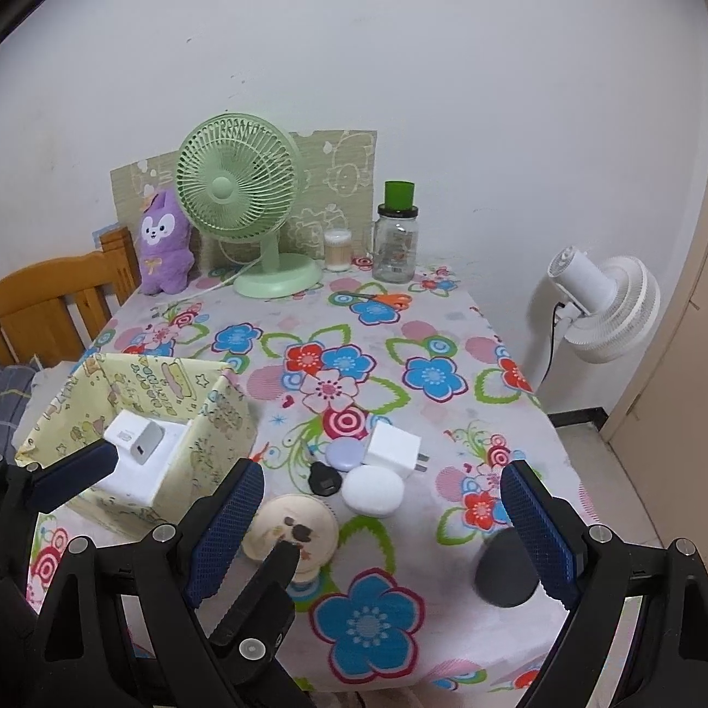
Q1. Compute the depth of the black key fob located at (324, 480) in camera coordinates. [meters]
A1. 0.294 meters

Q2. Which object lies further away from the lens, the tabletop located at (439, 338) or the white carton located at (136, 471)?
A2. the tabletop

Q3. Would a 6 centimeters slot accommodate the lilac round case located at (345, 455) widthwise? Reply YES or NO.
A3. YES

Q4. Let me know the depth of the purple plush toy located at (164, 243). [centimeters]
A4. 51.9 centimeters

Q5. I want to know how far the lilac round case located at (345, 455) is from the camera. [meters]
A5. 0.309 meters

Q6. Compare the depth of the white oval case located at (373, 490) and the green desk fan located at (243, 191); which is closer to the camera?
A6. the white oval case

